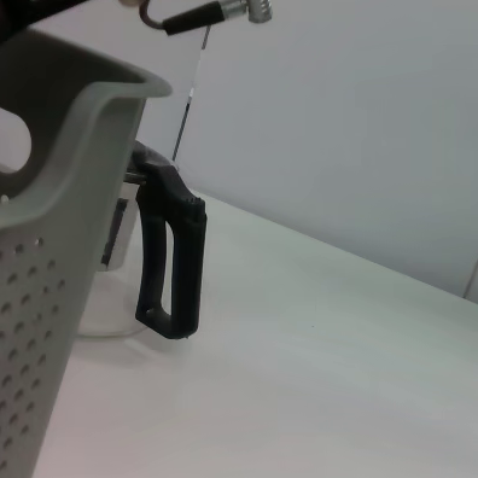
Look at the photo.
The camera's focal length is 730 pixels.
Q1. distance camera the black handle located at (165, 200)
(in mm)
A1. 446

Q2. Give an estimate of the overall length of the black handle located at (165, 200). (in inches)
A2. 4.3

